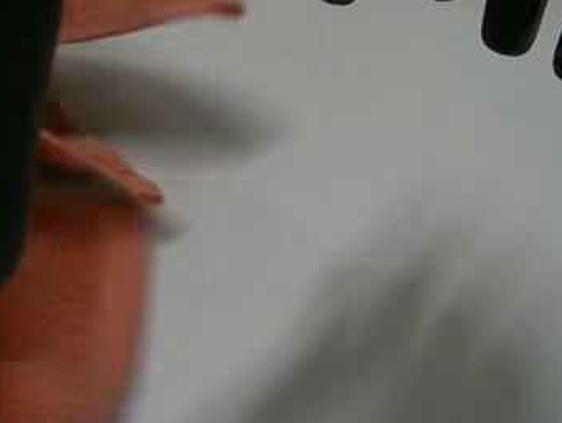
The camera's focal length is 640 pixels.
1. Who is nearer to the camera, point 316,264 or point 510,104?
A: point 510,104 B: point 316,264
B
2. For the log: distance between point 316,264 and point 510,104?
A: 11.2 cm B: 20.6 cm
B
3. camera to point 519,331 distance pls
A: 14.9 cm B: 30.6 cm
B
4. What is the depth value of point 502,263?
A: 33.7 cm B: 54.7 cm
A
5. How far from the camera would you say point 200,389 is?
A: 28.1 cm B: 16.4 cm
A
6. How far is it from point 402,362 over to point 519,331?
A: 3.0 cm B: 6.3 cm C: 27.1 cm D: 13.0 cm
B
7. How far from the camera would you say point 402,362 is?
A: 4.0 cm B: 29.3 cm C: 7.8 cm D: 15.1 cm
B
